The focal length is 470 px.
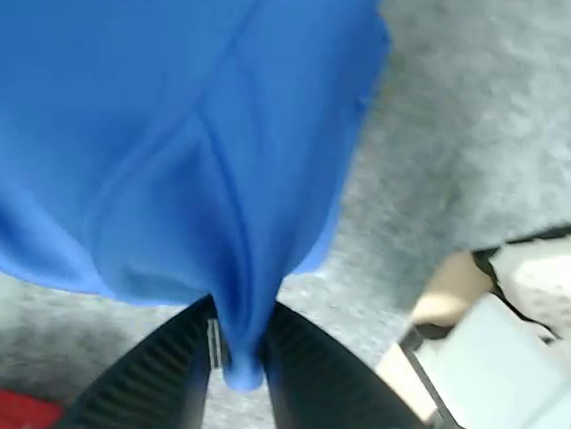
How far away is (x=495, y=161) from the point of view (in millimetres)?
189

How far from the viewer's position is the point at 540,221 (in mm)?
207

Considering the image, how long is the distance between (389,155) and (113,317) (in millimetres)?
122

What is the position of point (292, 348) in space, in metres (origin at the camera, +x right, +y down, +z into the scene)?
(0.002, 0.031, 0.108)

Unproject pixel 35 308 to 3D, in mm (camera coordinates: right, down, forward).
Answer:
(-93, 35, 173)

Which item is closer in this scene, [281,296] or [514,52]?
[514,52]

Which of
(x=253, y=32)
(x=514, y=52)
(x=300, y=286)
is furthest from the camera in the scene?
(x=300, y=286)

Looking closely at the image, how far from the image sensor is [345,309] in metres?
0.205

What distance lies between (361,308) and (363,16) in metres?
0.119

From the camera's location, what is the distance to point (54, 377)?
188 mm

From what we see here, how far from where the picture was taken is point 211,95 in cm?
13.9

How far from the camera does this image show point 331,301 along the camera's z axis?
7.95 inches

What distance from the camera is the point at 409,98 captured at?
17.0cm

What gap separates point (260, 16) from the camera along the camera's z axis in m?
0.133

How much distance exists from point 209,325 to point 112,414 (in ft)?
0.121

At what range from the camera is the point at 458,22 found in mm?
162

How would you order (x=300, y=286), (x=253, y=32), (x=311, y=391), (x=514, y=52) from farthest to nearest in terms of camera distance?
1. (x=300, y=286)
2. (x=514, y=52)
3. (x=253, y=32)
4. (x=311, y=391)

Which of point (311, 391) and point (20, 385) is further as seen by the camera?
point (20, 385)

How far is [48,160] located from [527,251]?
0.187m

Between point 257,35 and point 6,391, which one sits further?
point 6,391

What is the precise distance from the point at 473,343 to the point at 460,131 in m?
0.093

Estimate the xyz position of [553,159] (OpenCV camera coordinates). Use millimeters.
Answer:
(107, -22, 194)

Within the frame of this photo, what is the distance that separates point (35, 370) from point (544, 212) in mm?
218
